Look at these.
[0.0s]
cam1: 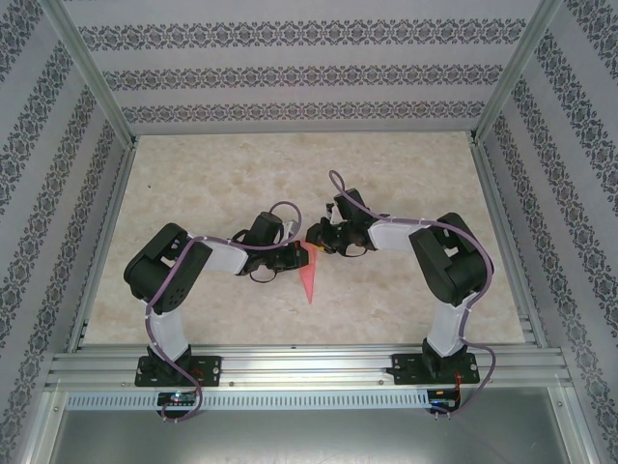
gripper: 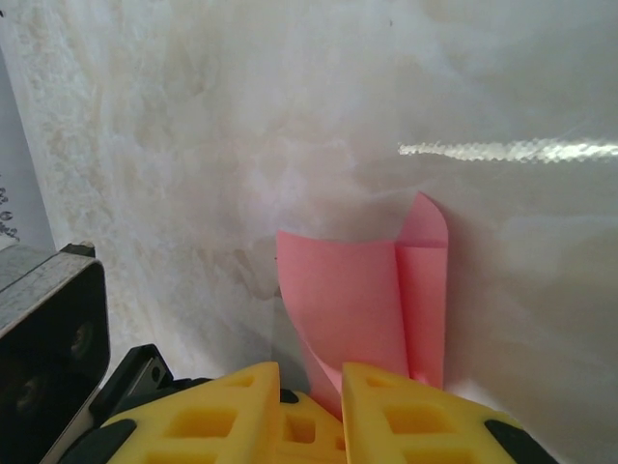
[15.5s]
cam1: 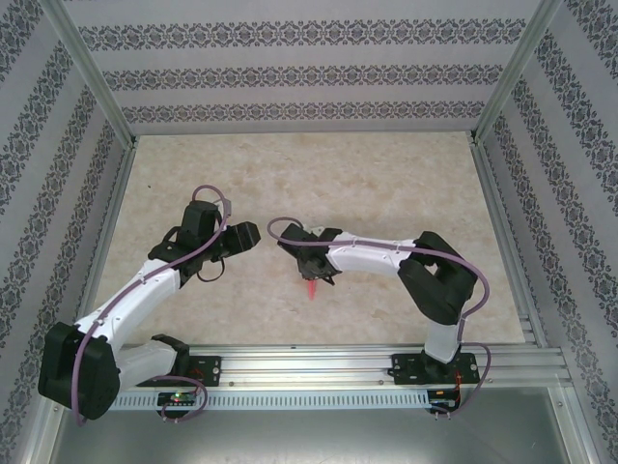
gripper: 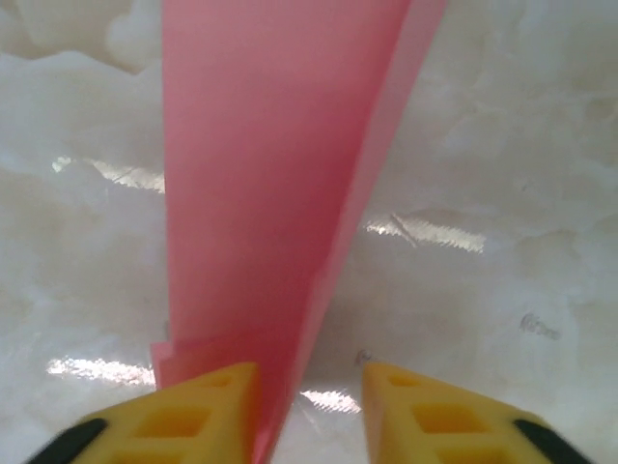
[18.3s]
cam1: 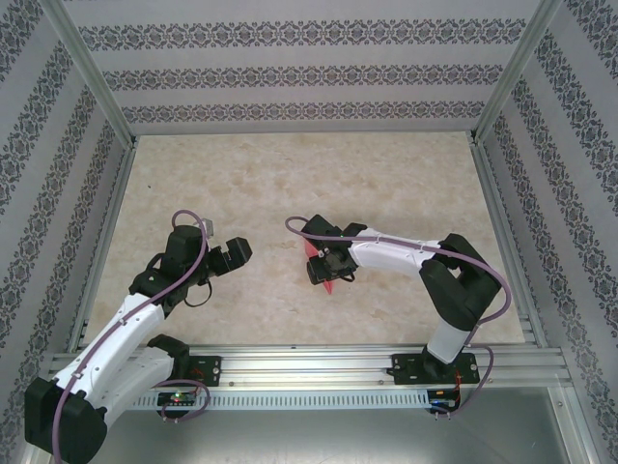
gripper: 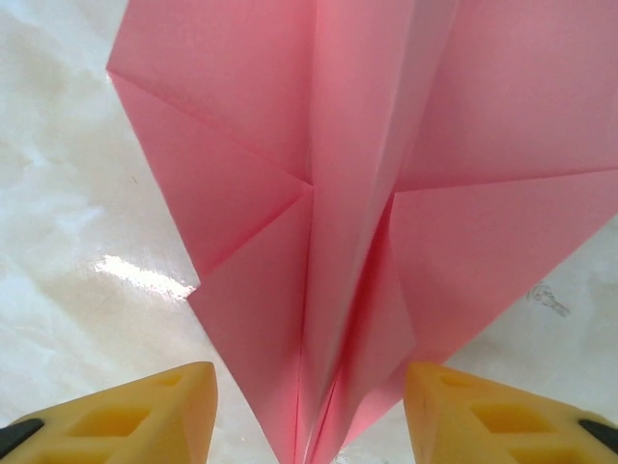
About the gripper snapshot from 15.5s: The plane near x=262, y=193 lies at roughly 4 in from the camera.
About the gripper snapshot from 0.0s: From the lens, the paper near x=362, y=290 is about 4 in away.
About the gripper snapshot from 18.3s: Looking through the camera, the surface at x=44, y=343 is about 5 in away.
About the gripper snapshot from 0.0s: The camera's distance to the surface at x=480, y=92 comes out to 3 in.
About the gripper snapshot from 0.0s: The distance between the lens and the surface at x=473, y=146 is 3 in.
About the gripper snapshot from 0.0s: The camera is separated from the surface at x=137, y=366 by 6 in.
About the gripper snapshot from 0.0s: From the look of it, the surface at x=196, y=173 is 7 in from the camera.
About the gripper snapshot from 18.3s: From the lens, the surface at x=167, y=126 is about 4 in away.
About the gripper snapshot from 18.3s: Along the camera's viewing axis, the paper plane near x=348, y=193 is 3 in out.
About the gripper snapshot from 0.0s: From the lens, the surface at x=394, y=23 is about 3 in away.
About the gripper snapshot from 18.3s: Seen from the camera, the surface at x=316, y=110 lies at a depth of 4 in.
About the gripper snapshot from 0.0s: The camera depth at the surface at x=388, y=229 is 4 in.
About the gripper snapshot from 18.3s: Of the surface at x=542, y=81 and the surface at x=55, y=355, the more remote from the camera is the surface at x=55, y=355.
